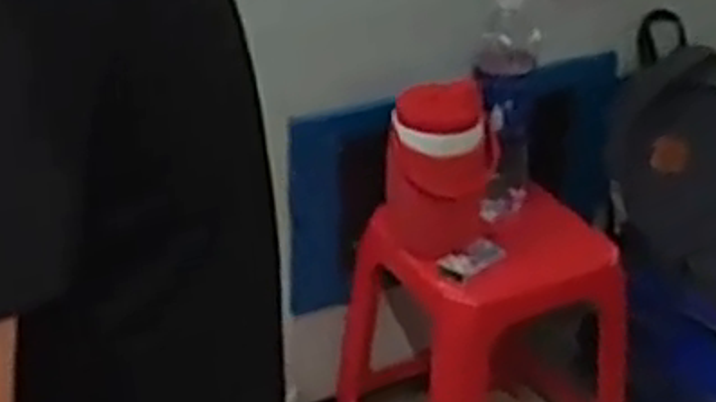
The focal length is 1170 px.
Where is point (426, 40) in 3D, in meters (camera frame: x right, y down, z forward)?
(0.082, -0.191, 1.397)

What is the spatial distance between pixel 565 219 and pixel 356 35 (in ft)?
1.170

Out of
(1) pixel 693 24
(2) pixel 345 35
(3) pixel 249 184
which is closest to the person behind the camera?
(3) pixel 249 184

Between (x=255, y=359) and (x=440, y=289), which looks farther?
(x=440, y=289)

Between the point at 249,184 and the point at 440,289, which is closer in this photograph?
the point at 249,184

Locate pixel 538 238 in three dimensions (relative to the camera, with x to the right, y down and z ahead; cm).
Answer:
(22.8, 4.8, 147.2)

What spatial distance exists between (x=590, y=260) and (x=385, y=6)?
413mm

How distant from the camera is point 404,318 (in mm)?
1647

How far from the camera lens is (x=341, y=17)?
4.608ft

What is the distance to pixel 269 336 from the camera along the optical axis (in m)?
0.791

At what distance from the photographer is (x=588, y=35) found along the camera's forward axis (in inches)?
63.74

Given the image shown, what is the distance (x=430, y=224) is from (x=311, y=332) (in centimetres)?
30.9

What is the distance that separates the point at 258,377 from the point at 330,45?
70.6 centimetres

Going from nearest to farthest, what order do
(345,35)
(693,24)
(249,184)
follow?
(249,184), (345,35), (693,24)

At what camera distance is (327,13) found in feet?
4.620

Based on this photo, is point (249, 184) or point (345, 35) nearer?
point (249, 184)

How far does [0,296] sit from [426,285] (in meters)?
1.013

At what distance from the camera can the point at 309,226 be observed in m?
1.577

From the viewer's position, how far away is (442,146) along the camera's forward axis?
1403mm

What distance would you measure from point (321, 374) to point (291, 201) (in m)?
0.292

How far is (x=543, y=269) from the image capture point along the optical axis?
145.8 cm

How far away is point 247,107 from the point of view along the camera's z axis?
2.402 feet

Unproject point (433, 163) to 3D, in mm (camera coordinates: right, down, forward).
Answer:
(92, -46, 1414)
